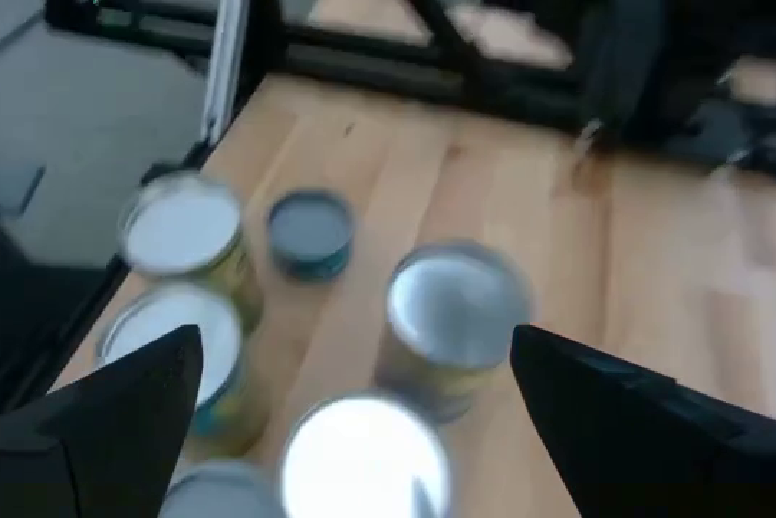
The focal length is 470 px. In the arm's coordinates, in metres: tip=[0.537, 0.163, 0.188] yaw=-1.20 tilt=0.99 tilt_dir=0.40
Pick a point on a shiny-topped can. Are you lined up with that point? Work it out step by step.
Shiny-topped can: pixel (367, 468)
Going straight down, the gripper lands at: (356, 449)
Offset right in the picture ≈ 0.005 m
Offset up in the picture ≈ -0.007 m
Picture right, in the arm's axes = (cos(yaw), sin(yaw)) = (cos(-1.20), sin(-1.20)) = (0.362, -0.932)
Picture up, in the arm's axes = (-sin(yaw), cos(yaw)) = (0.932, 0.362)
Move = offset right × picture right + offset up × picture up = 0.005 × (0.362, -0.932) + (-0.007) × (0.932, 0.362) = (-0.005, -0.007) m
Target = tip + move = (0.537, 0.163) + (-0.005, -0.007) = (0.532, 0.156) m
Distance to move = √((-0.005)² + (-0.007)²) = 0.009 m
Lined up (within 0.02 m)? 0.009 < 0.02, so yes
